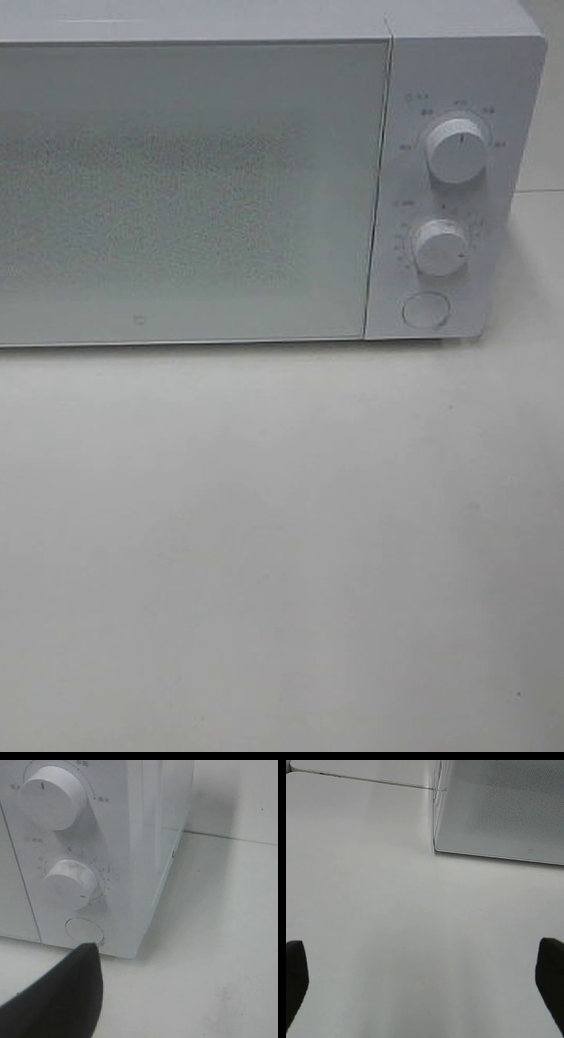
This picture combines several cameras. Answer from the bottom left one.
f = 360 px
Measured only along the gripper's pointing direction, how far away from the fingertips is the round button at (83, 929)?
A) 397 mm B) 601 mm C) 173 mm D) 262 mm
C)
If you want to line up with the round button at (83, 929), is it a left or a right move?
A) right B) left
B)
